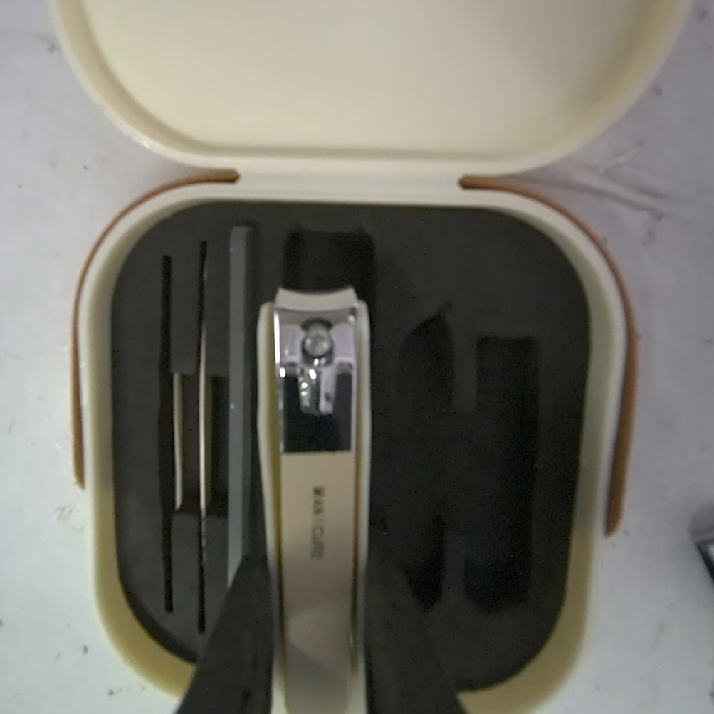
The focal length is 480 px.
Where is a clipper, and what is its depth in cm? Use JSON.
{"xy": [316, 480], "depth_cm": 8.3}
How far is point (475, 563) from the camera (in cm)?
10.5
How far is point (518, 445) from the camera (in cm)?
10.3
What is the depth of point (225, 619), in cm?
7.5
